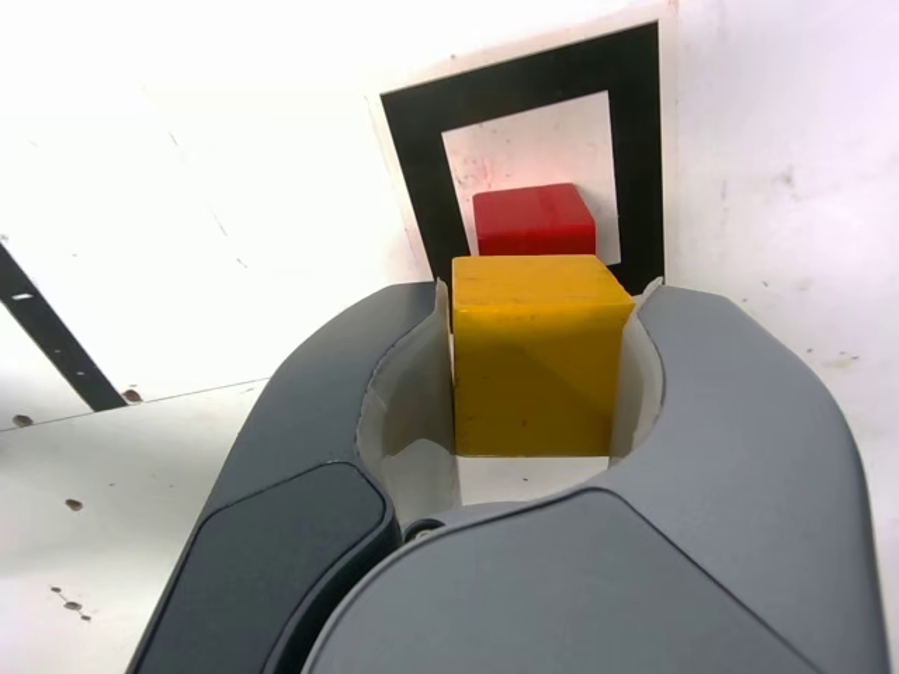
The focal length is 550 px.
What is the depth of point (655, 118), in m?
0.20
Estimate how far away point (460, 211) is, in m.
0.22
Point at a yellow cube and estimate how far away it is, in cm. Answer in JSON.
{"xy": [538, 319], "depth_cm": 10.6}
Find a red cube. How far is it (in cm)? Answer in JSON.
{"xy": [528, 221], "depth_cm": 18.5}
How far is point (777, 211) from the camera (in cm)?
22.0
